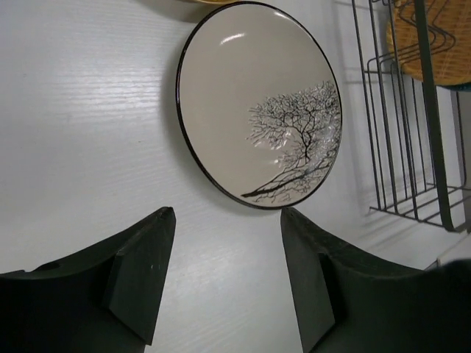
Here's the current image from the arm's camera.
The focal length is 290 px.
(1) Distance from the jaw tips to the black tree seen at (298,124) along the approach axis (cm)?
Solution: About 18.1 centimeters.
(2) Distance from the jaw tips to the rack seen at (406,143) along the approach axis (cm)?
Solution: About 26.3 centimeters.
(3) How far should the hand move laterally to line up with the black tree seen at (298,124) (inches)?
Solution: Right: 3.0 inches.
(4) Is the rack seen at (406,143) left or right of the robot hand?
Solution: Right.
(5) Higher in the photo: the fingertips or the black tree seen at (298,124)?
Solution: The black tree seen at (298,124).
